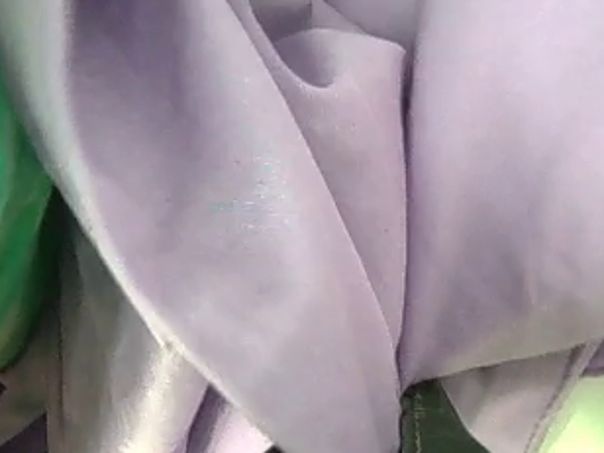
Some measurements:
Q1. Could you work out the distance between the surface at 193,208 and the surface at 593,404?
A1. 3.2 inches

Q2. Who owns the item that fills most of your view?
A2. I can't tell who owns it from a photo.

Q3. distance from camera to the lavender cloth @ 261,179?
A3. 4.6 inches

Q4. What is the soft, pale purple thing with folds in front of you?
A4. A piece of fabric

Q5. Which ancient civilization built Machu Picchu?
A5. The Inca

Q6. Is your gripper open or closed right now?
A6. I can't tell, because my gripper isn't clearly visible in this view.

Q7. Give the depth of the surface at 363,428 relative to the camera.
A7. 3.9 inches

